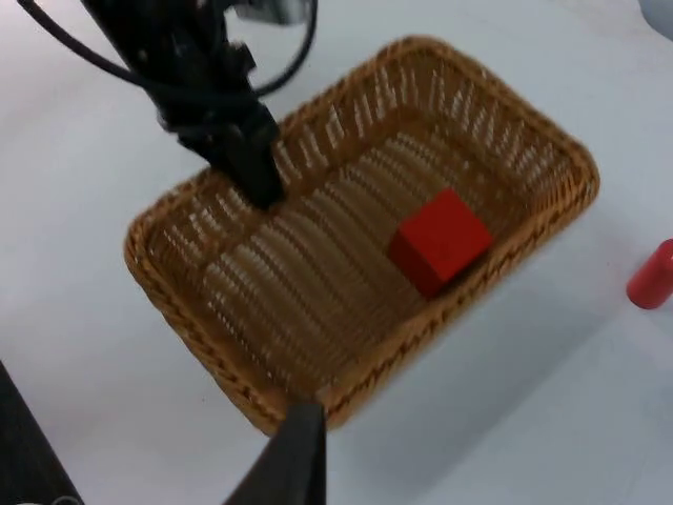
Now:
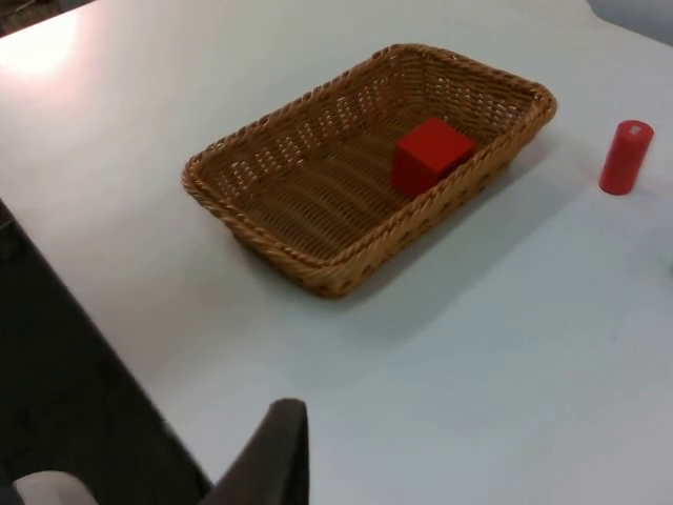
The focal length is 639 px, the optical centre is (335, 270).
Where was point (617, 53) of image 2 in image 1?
[668, 85]
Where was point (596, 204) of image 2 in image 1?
[624, 323]
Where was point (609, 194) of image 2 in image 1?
[636, 305]
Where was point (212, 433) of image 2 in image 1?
out of view
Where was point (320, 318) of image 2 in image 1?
hidden
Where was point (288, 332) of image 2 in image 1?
hidden
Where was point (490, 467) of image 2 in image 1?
out of view
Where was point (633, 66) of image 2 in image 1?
out of view
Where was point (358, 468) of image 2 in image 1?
out of view
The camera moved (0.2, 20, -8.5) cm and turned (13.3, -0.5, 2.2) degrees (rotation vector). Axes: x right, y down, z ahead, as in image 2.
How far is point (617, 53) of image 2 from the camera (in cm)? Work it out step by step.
In image 1: (668, 85)
Lens distortion: small
Corrected for the turn = (668, 85) rotated by (-13.3, 0.5, -2.2) degrees = (657, 226)
Parallax in y = 226 - 53 = 173 px
Pixels from centre = 226 - 270 = -44 px
Depth = (focal length * move down - pixels from centre * move ahead) / parallax = (639 * 20 - (-44) * (-8.5)) / 173 = (12780 - 374) / 173 = 12406 / 173 = 71.7 cm
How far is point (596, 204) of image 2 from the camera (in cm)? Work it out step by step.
In image 1: (624, 323)
Lens distortion: small
Corrected for the turn = (624, 323) rotated by (-13.3, 0.5, -2.2) degrees = (649, 467)
Parallax in y = 467 - 204 = 263 px
Pixels from centre = 467 - 270 = 197 px
Depth = (focal length * move down - pixels from centre * move ahead) / parallax = (639 * 20 - 197 * (-8.5)) / 263 = (12780 - (-1674.5)) / 263 = 14454.5 / 263 = 55.0 cm
